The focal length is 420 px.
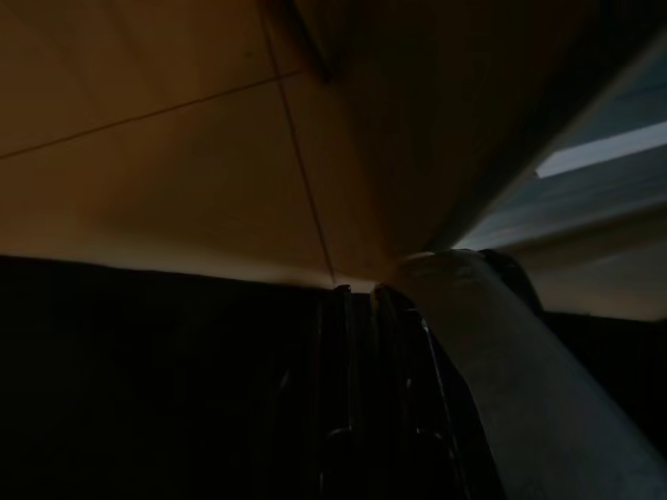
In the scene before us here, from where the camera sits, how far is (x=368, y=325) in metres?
0.090

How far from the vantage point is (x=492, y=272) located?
201 millimetres

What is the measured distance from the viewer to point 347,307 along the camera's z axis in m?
0.092

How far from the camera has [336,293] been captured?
0.098 meters

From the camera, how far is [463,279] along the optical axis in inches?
7.49

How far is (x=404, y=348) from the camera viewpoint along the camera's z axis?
0.077 meters
